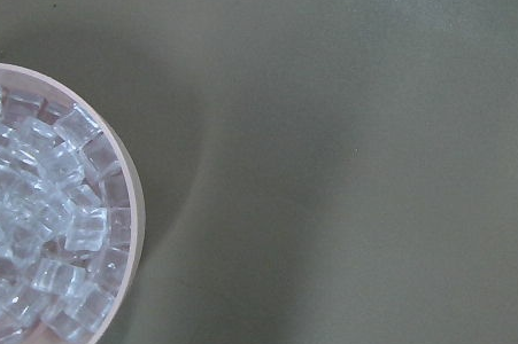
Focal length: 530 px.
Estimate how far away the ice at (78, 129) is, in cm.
33.3
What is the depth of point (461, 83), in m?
0.391
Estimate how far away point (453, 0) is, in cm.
39.8
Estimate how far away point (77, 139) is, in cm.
33.7
